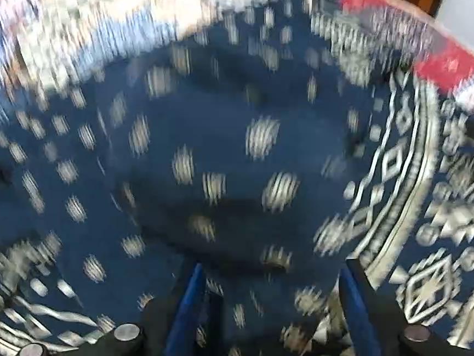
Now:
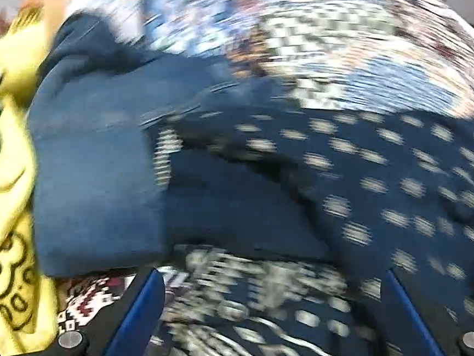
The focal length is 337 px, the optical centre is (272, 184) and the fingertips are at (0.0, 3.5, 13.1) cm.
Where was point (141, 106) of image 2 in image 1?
out of view
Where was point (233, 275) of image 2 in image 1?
out of view
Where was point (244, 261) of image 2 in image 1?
out of view
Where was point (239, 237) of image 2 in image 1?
out of view
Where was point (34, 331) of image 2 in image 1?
out of view
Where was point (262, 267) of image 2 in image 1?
[5, 254]
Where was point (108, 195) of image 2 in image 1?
out of view
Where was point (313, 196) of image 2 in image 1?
[16, 185]
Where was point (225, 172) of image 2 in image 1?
out of view
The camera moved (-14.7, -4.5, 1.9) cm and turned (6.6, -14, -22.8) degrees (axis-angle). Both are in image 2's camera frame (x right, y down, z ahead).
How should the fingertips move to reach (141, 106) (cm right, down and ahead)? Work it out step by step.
In image 1: out of view, so can't triangulate
Depth ≈ 31.7 cm
Right of the camera ≈ -13.2 cm
Down from the camera ≈ -7.9 cm
Offset = (right, down, depth) - fingertips = (-13.2, -7.9, 31.7) - (0.0, 3.5, 13.1) = (-13.2, -11.4, 18.6) cm
Between the fingers? no
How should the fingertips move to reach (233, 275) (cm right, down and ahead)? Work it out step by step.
In image 1: out of view, so can't triangulate
Depth ≈ 20.0 cm
Right of the camera ≈ -2.4 cm
Down from the camera ≈ 5.6 cm
Offset = (right, down, depth) - fingertips = (-2.4, 5.6, 20.0) - (0.0, 3.5, 13.1) = (-2.4, 2.1, 6.9) cm
Between the fingers? no
